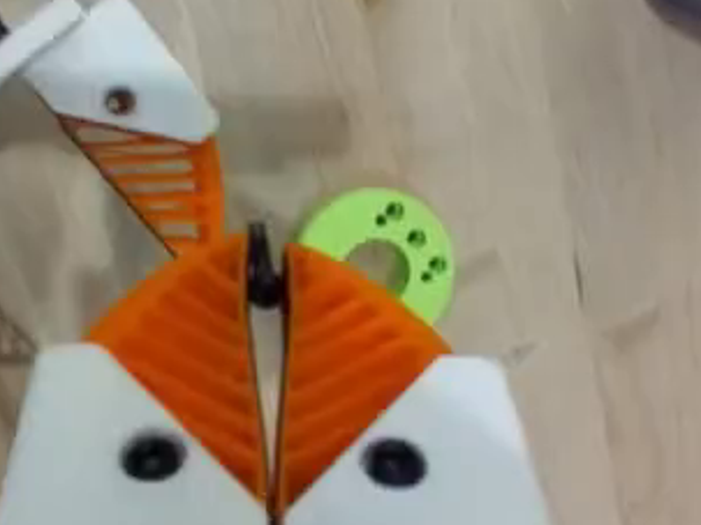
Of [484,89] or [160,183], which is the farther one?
[484,89]

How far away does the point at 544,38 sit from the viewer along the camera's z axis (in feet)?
1.54

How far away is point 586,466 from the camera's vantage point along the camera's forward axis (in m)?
0.53

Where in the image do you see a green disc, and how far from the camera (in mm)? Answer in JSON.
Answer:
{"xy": [385, 250], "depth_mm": 469}

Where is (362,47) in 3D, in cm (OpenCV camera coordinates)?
(0.5, -11.3, 44.6)

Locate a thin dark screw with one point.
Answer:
(257,262)

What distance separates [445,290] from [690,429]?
19.3 cm

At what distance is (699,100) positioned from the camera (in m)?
0.50

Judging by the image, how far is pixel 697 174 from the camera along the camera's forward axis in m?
0.51

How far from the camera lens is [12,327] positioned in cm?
42.8

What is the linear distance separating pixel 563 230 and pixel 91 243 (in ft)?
0.86

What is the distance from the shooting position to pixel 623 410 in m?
0.53

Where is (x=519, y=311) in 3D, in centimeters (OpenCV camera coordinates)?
(9.5, 2.7, 49.9)

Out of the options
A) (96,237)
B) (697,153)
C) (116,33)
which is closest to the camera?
(116,33)

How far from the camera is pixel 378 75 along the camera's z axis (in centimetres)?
45.1

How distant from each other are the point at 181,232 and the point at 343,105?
0.19 m

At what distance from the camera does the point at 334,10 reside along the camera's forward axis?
43.9 centimetres

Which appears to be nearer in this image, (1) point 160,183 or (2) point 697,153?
(1) point 160,183

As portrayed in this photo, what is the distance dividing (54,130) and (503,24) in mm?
244
